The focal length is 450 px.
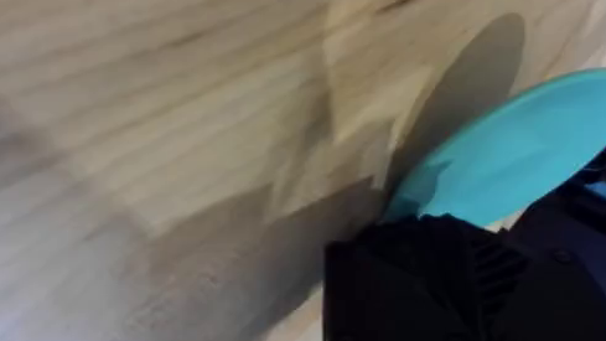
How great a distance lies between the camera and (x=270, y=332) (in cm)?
16.4

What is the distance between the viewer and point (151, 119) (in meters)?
0.077

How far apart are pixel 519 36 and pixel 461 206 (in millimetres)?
82

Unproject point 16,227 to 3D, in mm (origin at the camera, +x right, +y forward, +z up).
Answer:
(-43, 68, -9)

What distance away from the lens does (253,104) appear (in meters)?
0.093

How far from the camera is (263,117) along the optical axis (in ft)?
0.321

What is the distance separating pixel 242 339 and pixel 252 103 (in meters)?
0.089

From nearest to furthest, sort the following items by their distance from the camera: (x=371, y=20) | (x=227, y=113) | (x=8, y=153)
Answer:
(x=8, y=153)
(x=227, y=113)
(x=371, y=20)

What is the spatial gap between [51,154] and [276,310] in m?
0.109

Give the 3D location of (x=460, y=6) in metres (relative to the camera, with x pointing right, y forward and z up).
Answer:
(0.049, 0.142, 0.051)

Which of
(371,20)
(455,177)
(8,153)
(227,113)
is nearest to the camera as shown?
(8,153)

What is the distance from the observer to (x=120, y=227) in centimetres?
8.3

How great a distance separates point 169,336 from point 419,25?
0.354ft

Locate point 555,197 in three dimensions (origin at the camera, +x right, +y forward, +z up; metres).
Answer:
(1.240, 2.182, -0.134)

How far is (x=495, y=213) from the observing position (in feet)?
0.681

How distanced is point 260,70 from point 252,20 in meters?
0.011

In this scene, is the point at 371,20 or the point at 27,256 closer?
the point at 27,256

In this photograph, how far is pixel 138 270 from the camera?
93 mm

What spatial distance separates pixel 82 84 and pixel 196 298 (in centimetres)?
6.7

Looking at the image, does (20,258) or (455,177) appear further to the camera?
(455,177)

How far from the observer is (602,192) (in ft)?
6.995

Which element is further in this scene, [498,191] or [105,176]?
[498,191]

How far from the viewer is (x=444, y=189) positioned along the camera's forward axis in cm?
18.4
